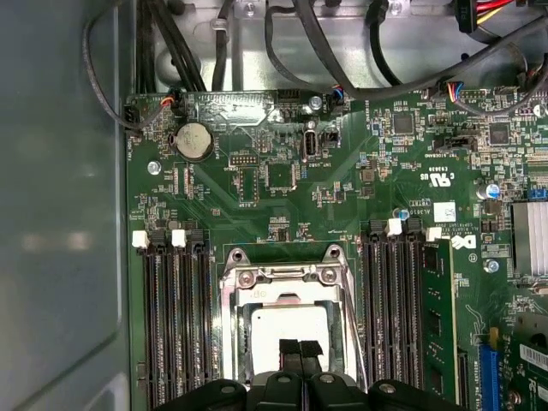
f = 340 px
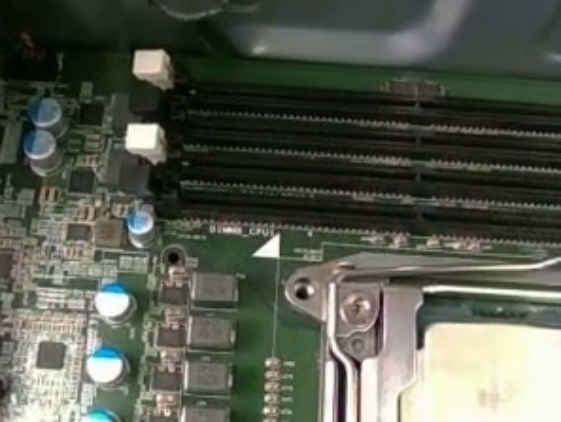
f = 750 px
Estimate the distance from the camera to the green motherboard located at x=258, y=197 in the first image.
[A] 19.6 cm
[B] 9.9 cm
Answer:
A
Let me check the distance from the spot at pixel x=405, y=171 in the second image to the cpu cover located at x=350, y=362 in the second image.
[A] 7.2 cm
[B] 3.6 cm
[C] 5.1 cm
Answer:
C
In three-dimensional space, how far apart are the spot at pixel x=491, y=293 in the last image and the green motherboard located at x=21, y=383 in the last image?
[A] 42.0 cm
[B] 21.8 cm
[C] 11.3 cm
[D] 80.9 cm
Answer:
C
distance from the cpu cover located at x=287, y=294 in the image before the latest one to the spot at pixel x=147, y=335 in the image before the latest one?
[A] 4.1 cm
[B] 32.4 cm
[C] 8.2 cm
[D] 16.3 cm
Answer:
C
